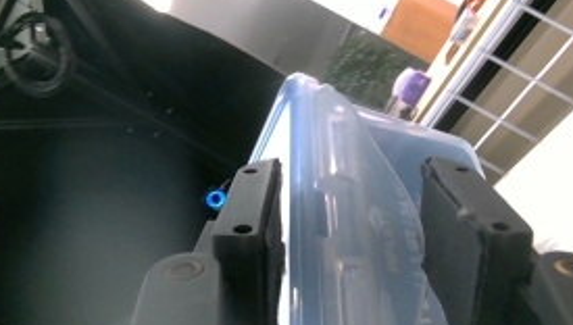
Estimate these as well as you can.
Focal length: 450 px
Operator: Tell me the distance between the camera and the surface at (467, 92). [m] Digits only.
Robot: 1.09
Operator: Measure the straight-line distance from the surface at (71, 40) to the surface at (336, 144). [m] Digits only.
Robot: 1.66
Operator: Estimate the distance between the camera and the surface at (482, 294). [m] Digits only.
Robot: 0.08
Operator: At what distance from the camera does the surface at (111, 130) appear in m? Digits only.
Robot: 1.65
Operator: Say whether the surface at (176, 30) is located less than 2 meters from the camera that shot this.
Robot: Yes.
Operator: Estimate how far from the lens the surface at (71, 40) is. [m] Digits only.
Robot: 1.57
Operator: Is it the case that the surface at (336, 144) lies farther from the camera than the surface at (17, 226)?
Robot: No.
